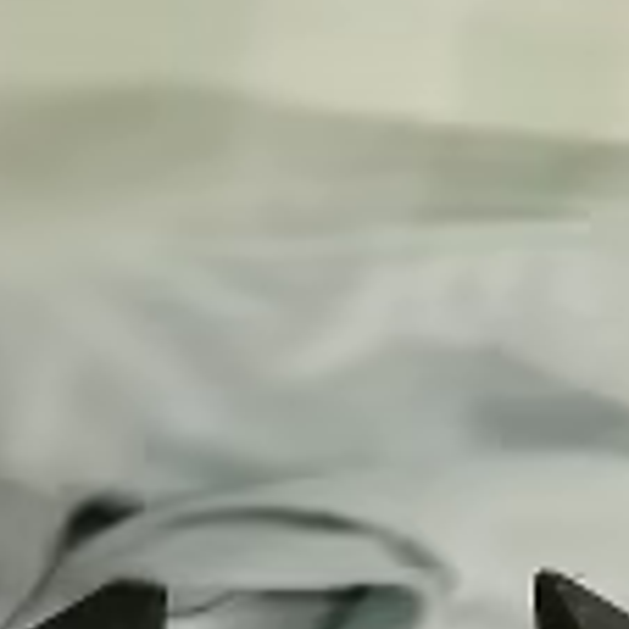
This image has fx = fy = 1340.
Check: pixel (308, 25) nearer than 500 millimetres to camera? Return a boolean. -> True
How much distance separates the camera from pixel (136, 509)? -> Roughly 224 millimetres.
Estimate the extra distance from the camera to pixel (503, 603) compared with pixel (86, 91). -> Roughly 103 millimetres.
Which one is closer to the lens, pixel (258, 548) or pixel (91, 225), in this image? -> Pixel (91, 225).
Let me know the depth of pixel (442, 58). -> Roughly 223 millimetres.
